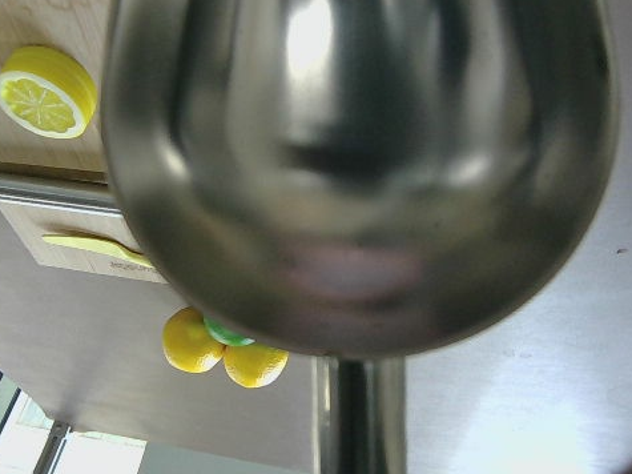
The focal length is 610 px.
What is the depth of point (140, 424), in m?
1.06
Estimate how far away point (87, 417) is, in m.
1.09
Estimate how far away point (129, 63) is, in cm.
11.5
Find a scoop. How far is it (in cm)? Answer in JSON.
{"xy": [359, 97], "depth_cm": 10.2}
